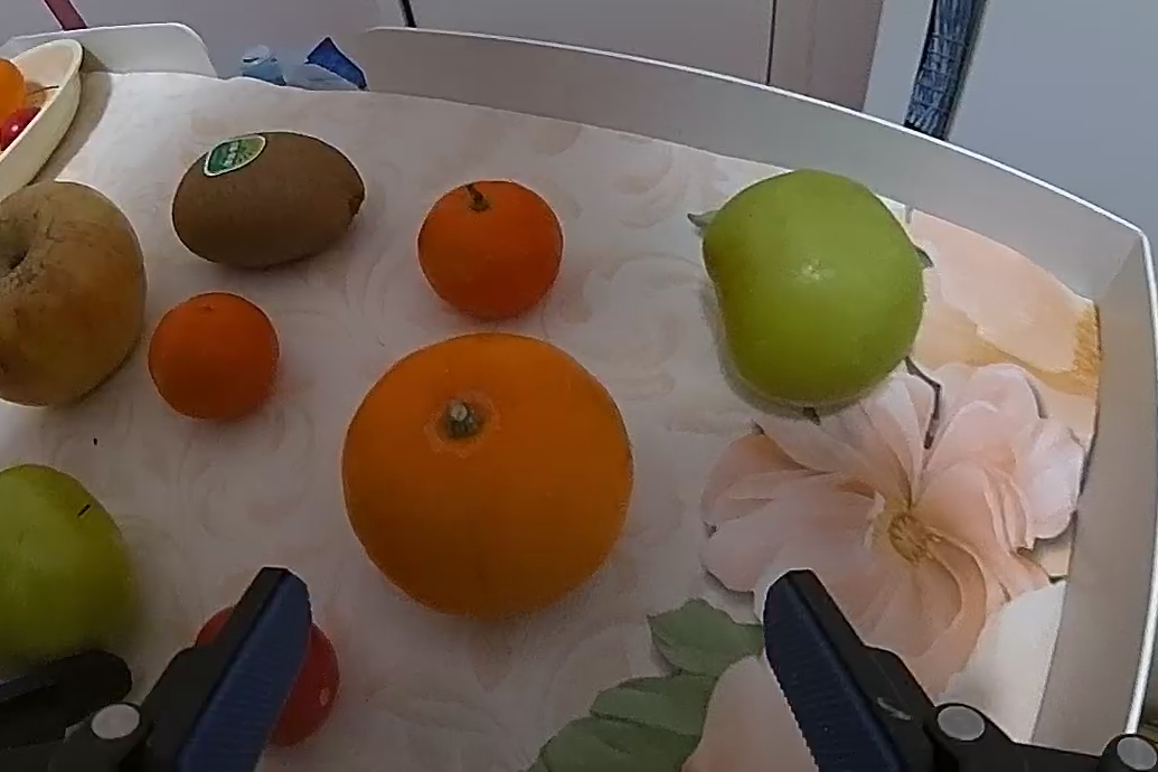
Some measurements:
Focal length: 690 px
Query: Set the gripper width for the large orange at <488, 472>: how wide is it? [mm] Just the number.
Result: 55
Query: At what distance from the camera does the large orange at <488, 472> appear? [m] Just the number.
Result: 0.116
